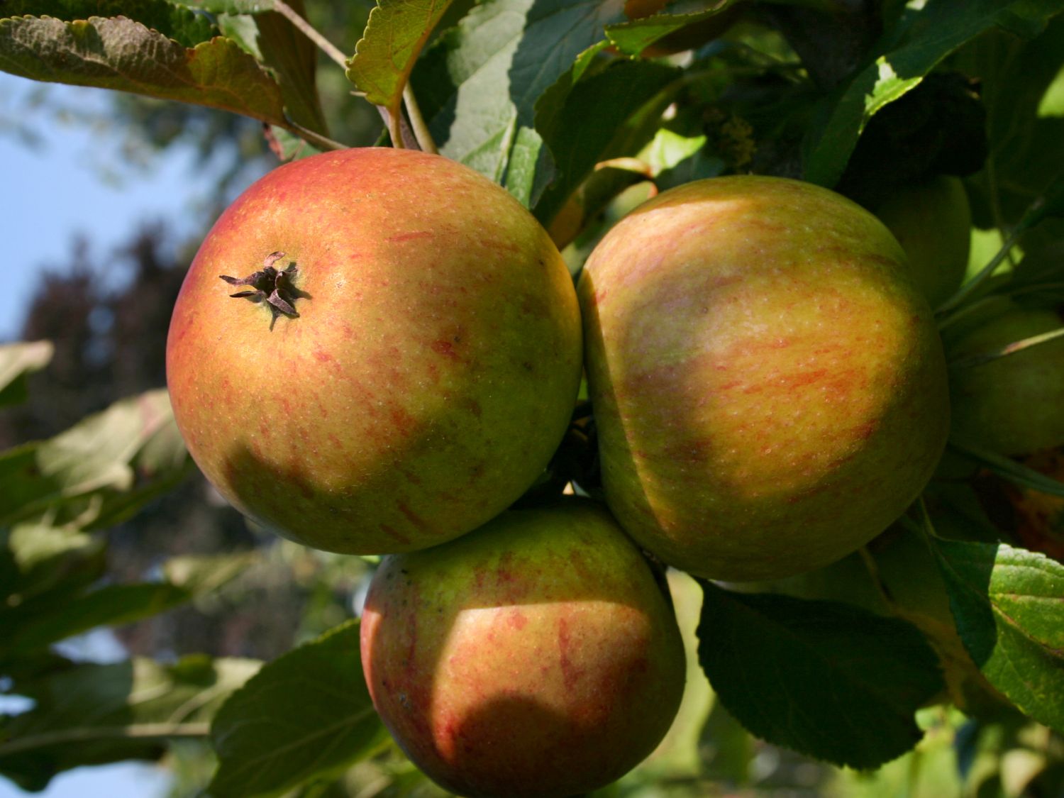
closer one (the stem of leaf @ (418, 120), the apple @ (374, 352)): the apple
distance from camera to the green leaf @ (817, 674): 30.2 cm
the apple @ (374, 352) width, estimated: 7.5 cm
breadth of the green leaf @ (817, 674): 3.2 cm
